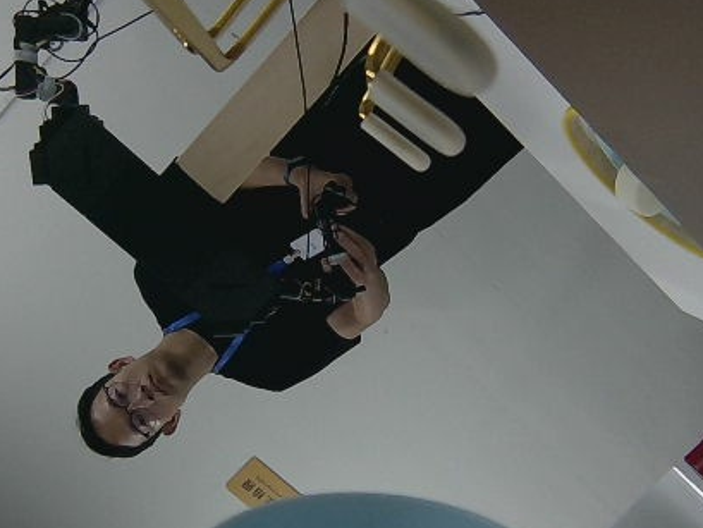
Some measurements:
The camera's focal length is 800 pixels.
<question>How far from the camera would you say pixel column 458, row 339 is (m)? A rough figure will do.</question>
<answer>2.7 m</answer>
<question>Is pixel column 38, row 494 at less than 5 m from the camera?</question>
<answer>yep</answer>
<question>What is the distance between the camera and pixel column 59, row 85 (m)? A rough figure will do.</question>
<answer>1.2 m</answer>
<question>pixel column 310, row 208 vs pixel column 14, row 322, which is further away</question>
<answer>pixel column 14, row 322</answer>
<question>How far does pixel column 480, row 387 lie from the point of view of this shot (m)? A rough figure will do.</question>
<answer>2.7 m</answer>
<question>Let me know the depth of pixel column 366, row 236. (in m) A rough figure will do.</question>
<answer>1.6 m</answer>
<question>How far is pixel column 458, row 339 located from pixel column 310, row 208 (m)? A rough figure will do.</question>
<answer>1.2 m</answer>
